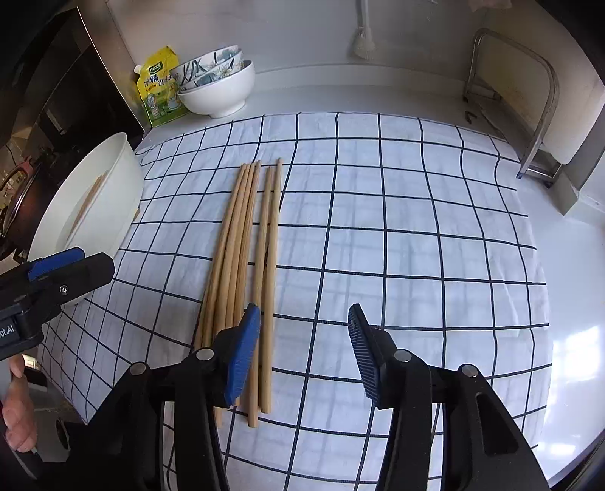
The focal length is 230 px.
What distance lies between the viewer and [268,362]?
0.474 ft

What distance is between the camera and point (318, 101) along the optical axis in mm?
304

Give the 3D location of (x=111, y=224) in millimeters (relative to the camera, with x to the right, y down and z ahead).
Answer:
(-215, -37, 192)

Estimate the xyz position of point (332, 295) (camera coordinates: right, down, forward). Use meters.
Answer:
(0.021, 0.027, 0.164)

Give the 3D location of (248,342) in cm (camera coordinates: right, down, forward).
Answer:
(-2.4, 3.7, 9.4)

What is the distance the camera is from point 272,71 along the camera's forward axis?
0.322 meters

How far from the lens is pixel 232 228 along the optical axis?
19.3 cm

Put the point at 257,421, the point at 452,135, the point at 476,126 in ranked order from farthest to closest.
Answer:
1. the point at 476,126
2. the point at 452,135
3. the point at 257,421

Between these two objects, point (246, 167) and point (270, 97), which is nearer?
point (246, 167)

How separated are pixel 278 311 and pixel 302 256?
4.7 cm

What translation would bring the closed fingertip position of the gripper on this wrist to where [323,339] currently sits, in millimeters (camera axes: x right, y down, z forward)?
(12, 19, 22)

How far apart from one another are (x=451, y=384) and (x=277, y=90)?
0.467 metres

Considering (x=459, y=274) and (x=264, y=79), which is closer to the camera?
(x=459, y=274)

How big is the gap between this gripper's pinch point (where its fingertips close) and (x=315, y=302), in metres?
0.036

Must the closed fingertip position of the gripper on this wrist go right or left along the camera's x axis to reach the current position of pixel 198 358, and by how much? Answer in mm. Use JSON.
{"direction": "left", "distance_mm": 39}

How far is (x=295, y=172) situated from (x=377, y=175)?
0.272 feet

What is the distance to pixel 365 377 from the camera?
0.271 feet

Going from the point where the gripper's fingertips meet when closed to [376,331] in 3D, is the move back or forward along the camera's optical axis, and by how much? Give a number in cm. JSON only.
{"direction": "back", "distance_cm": 3.7}

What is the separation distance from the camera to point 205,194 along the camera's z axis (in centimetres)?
23.5

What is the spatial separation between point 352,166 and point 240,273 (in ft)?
0.492

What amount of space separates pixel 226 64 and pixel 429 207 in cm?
32.6

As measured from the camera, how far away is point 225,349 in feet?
0.265

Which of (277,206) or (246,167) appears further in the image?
(246,167)

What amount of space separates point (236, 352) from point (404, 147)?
0.797 feet

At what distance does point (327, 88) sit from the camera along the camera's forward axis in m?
0.325

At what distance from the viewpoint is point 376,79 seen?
1.003 feet

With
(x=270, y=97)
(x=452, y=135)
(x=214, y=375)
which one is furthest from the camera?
(x=270, y=97)
